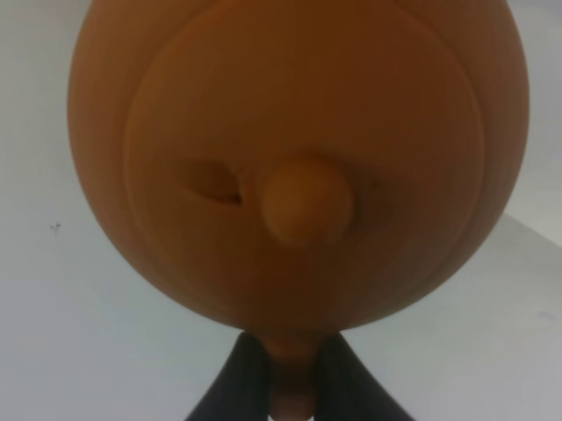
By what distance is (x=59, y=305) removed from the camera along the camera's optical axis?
224 mm

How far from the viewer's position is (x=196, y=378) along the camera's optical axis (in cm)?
24.2

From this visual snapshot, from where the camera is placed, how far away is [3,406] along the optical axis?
235mm

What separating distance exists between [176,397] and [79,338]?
0.167ft

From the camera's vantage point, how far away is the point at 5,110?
0.645 ft

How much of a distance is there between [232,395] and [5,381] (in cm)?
18.5

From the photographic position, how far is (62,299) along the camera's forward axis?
0.223m

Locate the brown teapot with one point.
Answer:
(299, 158)

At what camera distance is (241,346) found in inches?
4.30

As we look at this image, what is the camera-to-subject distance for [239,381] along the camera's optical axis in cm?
9.4

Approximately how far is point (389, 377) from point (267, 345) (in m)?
0.166

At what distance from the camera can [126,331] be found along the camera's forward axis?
0.758 feet

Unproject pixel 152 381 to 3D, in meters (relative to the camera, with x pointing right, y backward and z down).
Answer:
(-0.060, -0.239, 0.075)

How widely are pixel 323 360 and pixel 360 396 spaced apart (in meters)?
0.016

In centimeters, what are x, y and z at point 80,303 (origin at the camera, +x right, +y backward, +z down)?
(-8.6, -22.4, 3.7)
